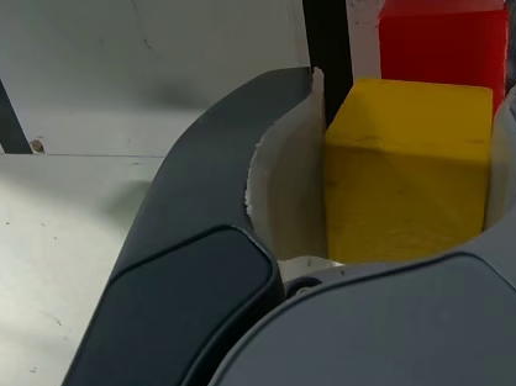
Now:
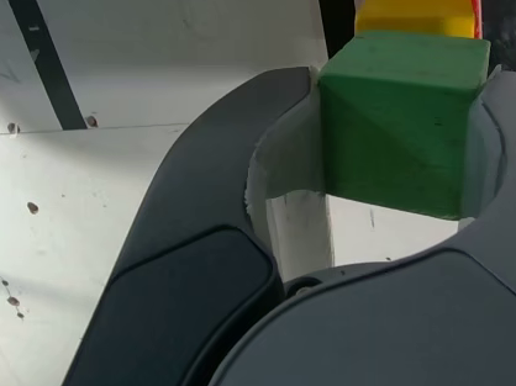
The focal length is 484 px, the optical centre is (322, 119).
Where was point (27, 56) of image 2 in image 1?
out of view
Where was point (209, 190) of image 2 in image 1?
on the gripper
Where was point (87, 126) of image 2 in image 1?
[32, 151]
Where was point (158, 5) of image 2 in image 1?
[113, 20]
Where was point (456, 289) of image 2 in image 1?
on the gripper
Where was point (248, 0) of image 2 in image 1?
[220, 22]
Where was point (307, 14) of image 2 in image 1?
[291, 43]
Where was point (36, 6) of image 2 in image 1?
out of view
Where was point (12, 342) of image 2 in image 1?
out of view
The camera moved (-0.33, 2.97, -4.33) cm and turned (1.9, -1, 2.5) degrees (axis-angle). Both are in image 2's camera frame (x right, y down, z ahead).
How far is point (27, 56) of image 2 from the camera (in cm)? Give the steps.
Match in image 1: out of view, so can't triangulate
Depth ≈ 30.2 cm
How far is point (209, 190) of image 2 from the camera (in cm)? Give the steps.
Match in image 1: it moves with the camera, so can't triangulate
Depth ≈ 8.1 cm
